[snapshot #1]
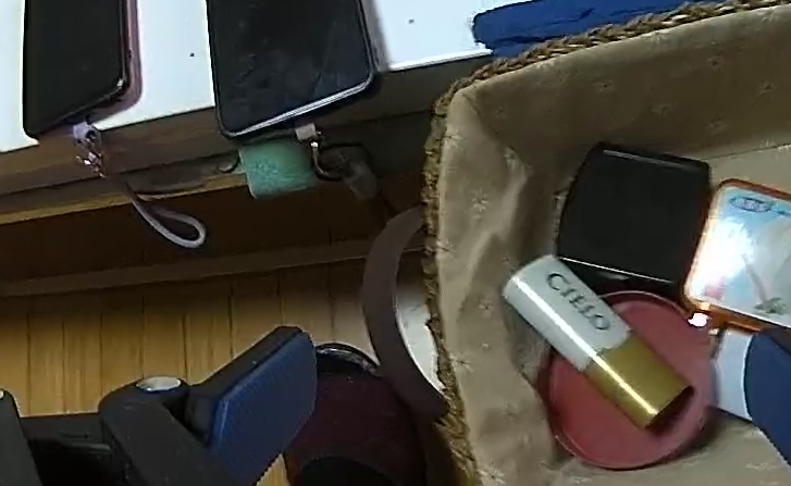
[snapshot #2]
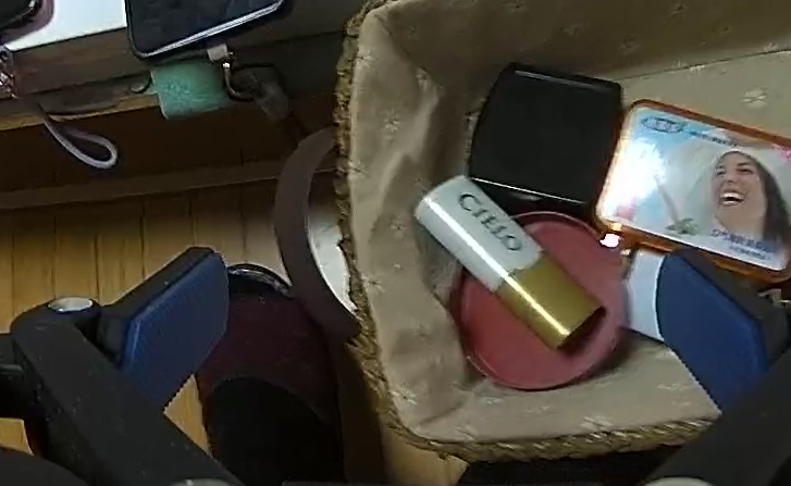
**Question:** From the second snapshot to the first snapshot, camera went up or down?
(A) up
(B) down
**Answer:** A

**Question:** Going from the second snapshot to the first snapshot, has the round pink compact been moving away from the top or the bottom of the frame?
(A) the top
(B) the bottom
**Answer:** A

